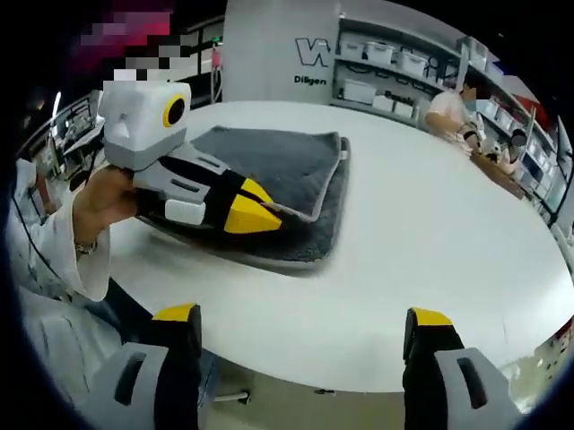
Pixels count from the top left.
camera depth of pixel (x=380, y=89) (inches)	86
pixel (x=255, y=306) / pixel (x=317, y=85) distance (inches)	124
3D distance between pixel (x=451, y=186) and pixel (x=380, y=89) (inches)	114
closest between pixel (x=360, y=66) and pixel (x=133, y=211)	pixel (x=133, y=211)
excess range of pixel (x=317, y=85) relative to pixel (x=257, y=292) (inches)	88
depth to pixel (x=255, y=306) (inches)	6
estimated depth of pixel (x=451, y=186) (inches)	13
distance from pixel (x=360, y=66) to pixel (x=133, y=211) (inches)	126
